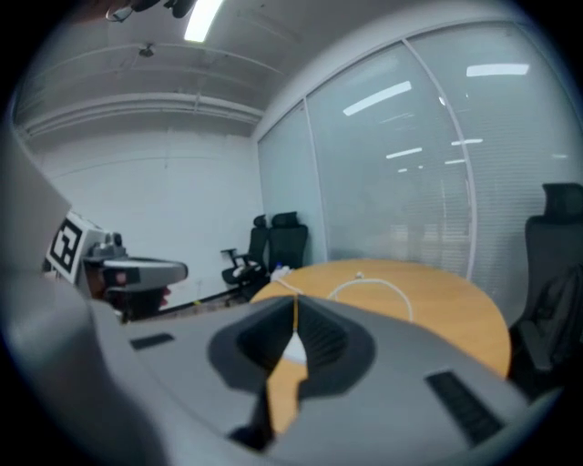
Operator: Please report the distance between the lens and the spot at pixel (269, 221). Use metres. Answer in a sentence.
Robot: The spot at pixel (269, 221) is at a depth of 1.981 m.
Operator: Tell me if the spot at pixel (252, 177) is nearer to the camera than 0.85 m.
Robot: no
